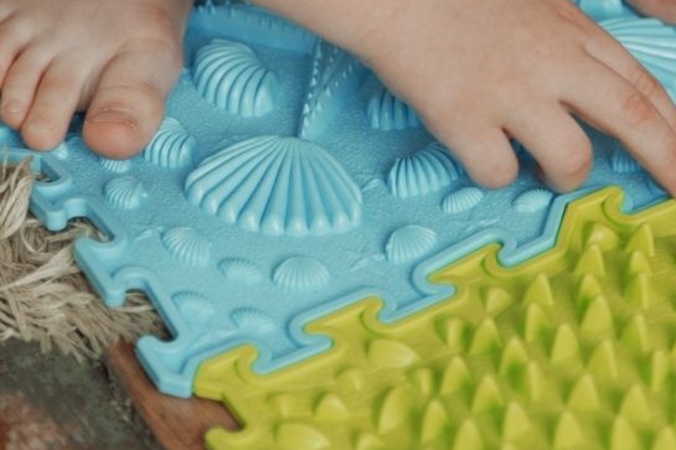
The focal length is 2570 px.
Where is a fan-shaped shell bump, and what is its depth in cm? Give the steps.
Location: (277, 187)
Opposite edges: (189, 176), (361, 198)
Apparent span = √((361 − 189)² + (198 − 176)²) = 173 px
Physical span ≈ 5.3 cm
Distance = focal length × physical span ÷ apparent span = 2570 × 5.3 ÷ 173 = 78.7 cm
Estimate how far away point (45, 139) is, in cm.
79.3
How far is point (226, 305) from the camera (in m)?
0.756
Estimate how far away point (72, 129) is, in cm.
80.9
